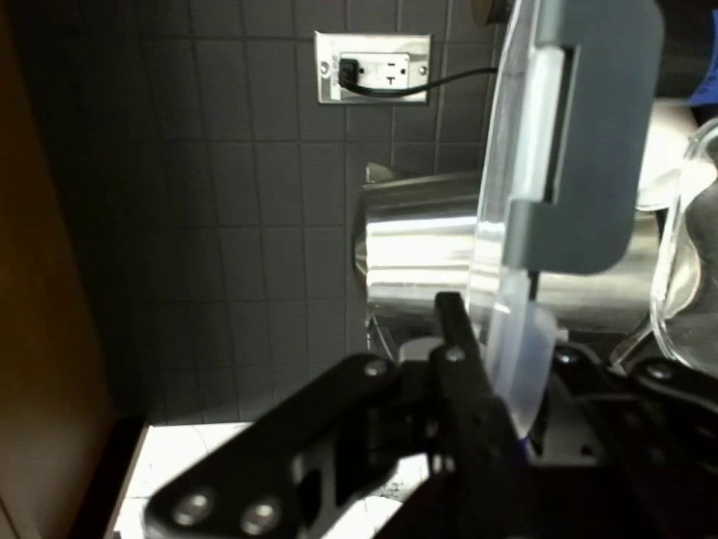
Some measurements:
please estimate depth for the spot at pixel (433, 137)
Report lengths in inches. Approx. 23.2 inches
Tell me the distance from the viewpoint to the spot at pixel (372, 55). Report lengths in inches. Approx. 21.2 inches
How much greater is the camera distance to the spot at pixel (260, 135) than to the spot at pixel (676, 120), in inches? Approx. 9.6 inches
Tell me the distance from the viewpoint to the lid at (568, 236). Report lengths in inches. Approx. 4.8 inches
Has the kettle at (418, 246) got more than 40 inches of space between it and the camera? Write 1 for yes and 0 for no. 0
